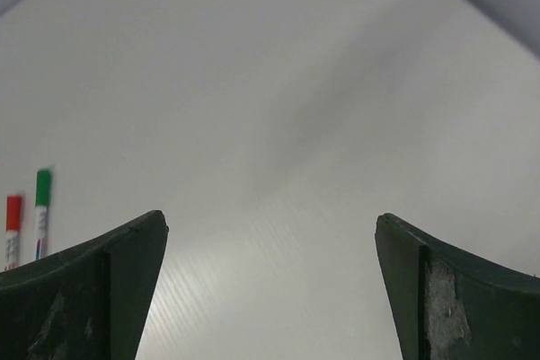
In the direction the gripper is pointing, how far off is the green cap @ (45, 175) in m?
Answer: About 0.161 m
Determine whether the red cap @ (13, 200) is within 0.5 m of the end-effector fingertips.
Answer: Yes
Give the horizontal offset in the image from the fingertips to the green cap @ (45, 175). Give it in m.
Answer: Left by 0.257 m
